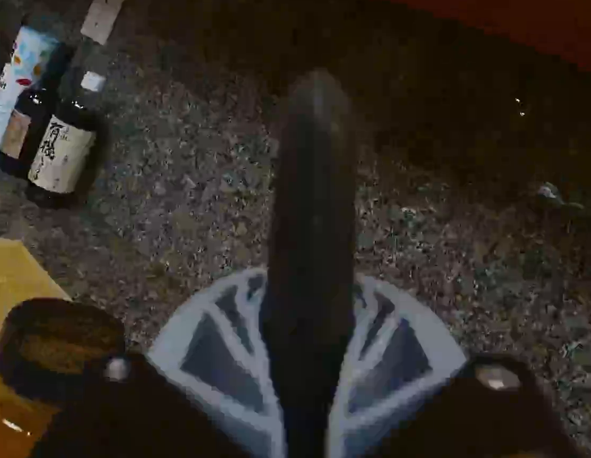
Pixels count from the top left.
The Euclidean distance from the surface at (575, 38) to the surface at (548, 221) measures 18.5 cm.
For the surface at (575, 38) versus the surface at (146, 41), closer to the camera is the surface at (575, 38).
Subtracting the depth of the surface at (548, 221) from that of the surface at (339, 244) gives -41.0 cm.
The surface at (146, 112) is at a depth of 75.1 cm.
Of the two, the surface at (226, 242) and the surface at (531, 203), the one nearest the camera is the surface at (531, 203).
